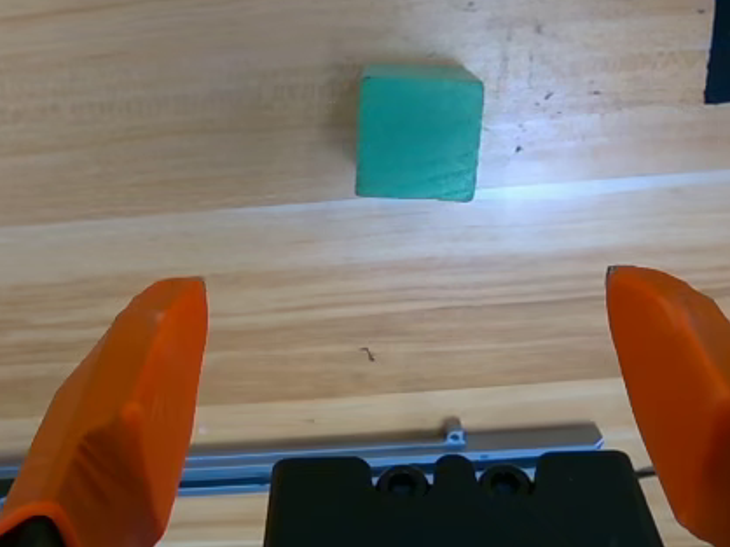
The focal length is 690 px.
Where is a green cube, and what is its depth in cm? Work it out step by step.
Position in the image: (420, 112)
Edge pixels: (358, 130), (478, 134)
Span in the image = √((478 - 358)² + (134 - 130)²) = 120 px
Physical span ≈ 3.9 cm
Depth = focal length · physical span / span in the image = 690 · 3.9 / 120 = 22.4 cm
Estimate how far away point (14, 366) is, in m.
0.31
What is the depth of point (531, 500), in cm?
7.6
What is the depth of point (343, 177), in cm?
27.4
